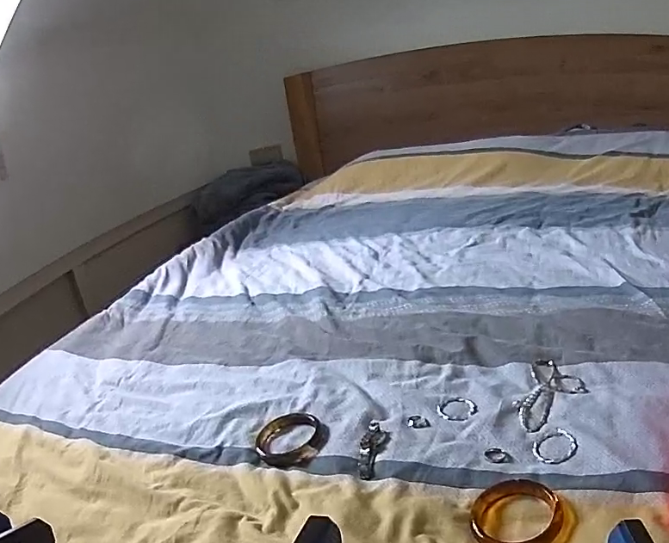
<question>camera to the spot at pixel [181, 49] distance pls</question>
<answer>2.21 m</answer>
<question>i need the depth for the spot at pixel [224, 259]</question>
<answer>1.38 m</answer>
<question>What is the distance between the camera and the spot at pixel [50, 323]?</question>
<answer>1.64 m</answer>
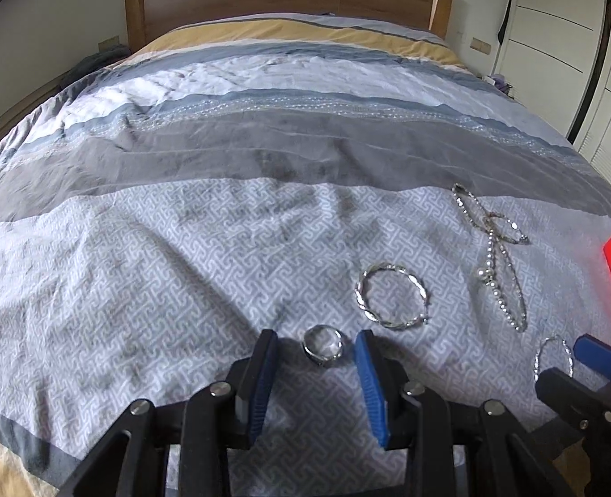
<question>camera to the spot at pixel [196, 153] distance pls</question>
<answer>0.21 m</answer>
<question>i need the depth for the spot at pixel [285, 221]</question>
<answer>0.16 m</answer>
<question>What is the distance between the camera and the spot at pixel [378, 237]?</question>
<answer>0.16 m</answer>
